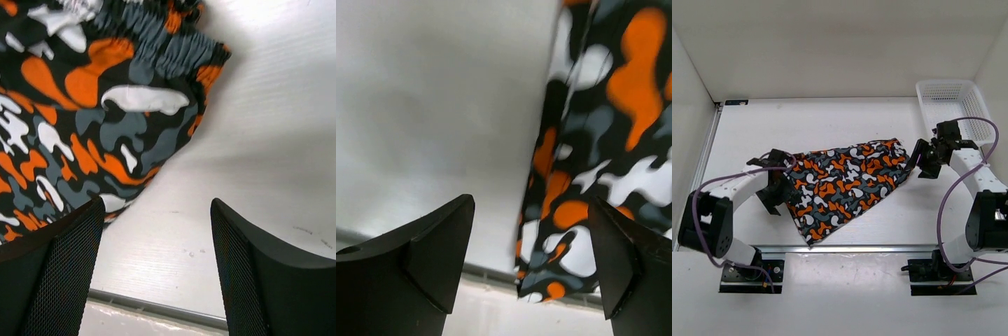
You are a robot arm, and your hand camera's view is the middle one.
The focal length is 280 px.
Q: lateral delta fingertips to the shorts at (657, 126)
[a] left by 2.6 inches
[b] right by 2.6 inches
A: [b] right by 2.6 inches
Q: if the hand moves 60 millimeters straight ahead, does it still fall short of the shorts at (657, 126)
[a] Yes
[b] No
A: [b] No
